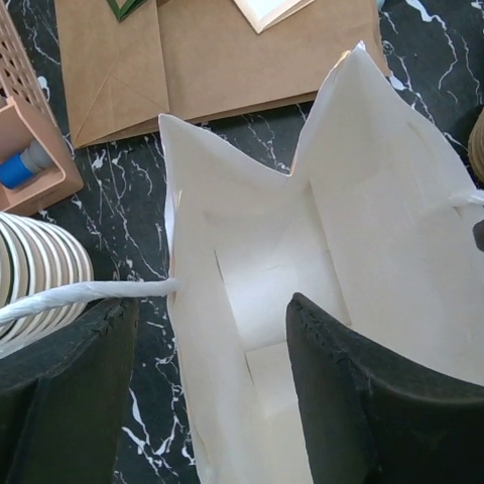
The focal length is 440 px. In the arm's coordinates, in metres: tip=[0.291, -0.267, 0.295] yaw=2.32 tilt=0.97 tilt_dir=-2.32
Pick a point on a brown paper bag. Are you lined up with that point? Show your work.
Brown paper bag: pixel (182, 61)
Where the gripper would land if lowered vertically: (244, 290)
Gap right in the picture: about -0.057 m
Gap up in the picture: about 0.216 m
Picture right, in the arm's axes = (cos(yaw), sin(yaw)) = (cos(2.32), sin(2.32)) = (-0.681, 0.732)
Picture up, in the arm's axes = (-sin(yaw), cos(yaw)) = (-0.732, -0.681)
Move = gap right * picture right + gap up * picture up = -0.057 * (-0.681, 0.732) + 0.216 * (-0.732, -0.681) = (-0.119, -0.189) m
Goal = tip + move = (0.291, -0.267) + (-0.119, -0.189) = (0.172, -0.456) m
Length of the move = sqrt((-0.119)^2 + (-0.189)^2) = 0.223 m
Lined up (within 0.02 m)? 0.223 >= 0.02, so no
